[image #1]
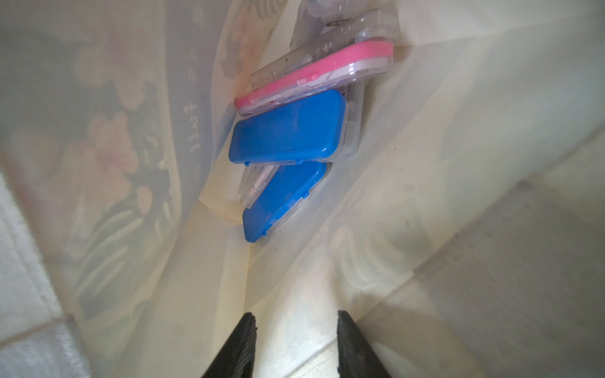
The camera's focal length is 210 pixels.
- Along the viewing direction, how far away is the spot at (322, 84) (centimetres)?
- 15.0 cm
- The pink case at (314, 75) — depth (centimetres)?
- 15.0 cm
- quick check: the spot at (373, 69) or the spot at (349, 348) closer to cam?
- the spot at (349, 348)
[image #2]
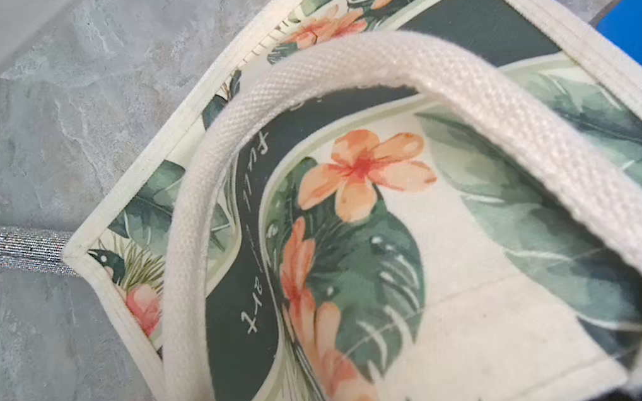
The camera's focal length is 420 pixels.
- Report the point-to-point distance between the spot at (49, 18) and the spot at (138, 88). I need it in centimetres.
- 16.9 cm
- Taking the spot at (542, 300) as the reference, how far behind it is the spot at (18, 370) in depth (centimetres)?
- 33.8 cm
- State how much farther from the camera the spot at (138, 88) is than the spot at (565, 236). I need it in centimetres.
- 37.8 cm
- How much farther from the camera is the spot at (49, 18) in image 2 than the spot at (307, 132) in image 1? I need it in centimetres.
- 36.6 cm
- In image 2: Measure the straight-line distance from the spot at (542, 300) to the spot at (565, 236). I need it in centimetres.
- 1.4 cm
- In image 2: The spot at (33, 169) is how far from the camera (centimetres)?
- 47.2 cm
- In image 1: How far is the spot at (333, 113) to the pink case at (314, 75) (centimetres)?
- 3.0 cm
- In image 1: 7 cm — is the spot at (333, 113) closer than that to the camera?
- no
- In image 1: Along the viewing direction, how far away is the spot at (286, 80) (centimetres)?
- 16.7 cm
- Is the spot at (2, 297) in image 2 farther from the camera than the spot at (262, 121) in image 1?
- yes
